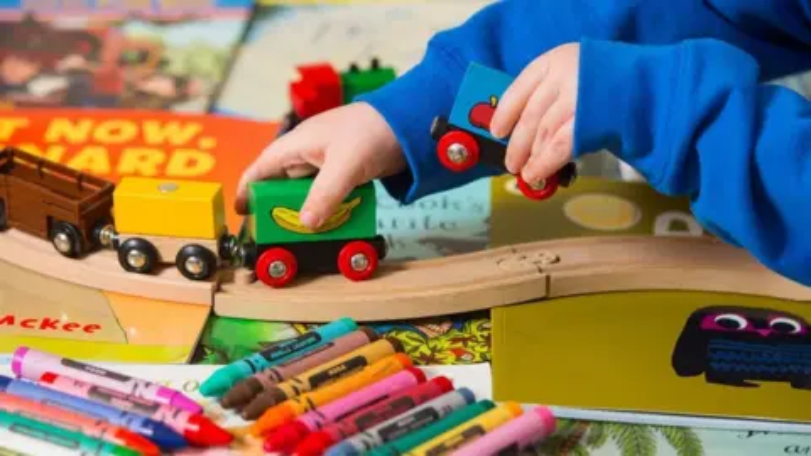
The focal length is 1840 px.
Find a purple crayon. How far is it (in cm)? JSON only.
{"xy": [97, 377], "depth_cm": 82.0}
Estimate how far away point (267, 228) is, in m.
0.913
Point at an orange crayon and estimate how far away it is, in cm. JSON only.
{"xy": [328, 392], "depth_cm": 81.7}
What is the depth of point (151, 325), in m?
0.897
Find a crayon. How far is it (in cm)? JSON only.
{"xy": [146, 409], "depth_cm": 80.0}
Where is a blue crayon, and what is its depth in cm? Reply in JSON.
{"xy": [274, 355], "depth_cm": 84.8}
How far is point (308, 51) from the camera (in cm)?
126.0
